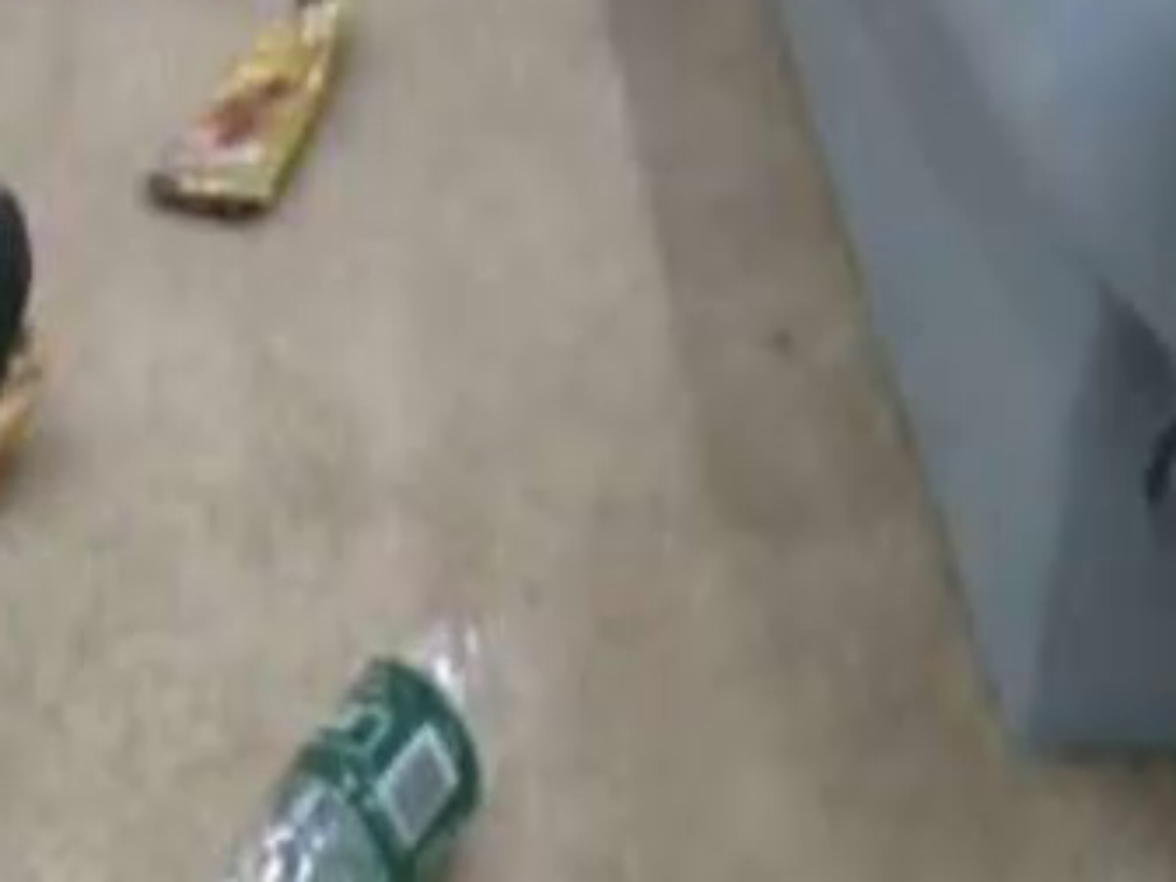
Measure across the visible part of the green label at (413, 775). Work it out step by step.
Physical size ≈ 5.3 cm
Edge pixels: (357, 815), (472, 735)
Size in the image = √((472 − 357)² + (815 − 735)²) = 140 px
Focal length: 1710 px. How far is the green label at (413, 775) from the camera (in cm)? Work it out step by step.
Depth = focal length × physical size / size in the image = 1710 × 5.3 / 140 = 64.7 cm
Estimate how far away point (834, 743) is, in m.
0.736
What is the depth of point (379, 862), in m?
0.619
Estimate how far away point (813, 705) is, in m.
0.752
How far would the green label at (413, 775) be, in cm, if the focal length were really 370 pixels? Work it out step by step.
Depth = focal length × physical size / size in the image = 370 × 5.3 / 140 = 14.0 cm
